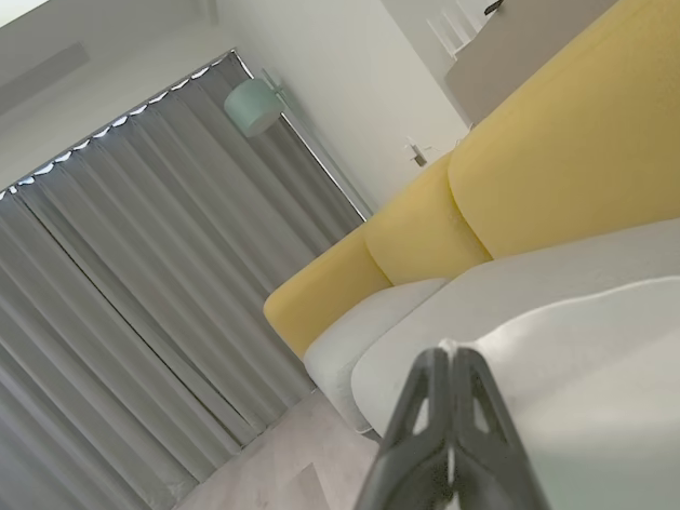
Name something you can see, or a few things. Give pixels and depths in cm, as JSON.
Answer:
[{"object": "yellow backrest", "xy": [674, 94], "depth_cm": 71.3}]

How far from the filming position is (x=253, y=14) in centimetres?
300.0

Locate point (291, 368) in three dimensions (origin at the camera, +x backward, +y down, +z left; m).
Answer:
(-3.509, 0.744, 0.311)

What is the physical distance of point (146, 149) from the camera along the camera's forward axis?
356.3 cm

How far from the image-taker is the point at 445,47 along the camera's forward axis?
1.784 meters

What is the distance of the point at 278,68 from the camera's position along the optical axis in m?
3.230

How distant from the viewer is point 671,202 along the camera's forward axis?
2.695ft

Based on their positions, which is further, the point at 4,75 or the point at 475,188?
the point at 4,75

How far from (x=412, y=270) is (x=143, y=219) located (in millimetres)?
1931

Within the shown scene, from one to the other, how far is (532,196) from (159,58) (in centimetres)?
299.3

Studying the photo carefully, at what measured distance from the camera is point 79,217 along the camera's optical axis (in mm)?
3465

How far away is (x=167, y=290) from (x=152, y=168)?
0.746 meters

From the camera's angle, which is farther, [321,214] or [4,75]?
[321,214]

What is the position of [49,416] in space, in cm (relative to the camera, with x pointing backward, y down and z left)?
(-331.2, 94.8, 167.1)

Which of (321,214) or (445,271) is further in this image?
(321,214)

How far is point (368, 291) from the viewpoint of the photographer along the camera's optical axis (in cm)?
271.7

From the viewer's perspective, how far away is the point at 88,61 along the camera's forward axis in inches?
132.22

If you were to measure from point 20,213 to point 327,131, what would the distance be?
1823mm
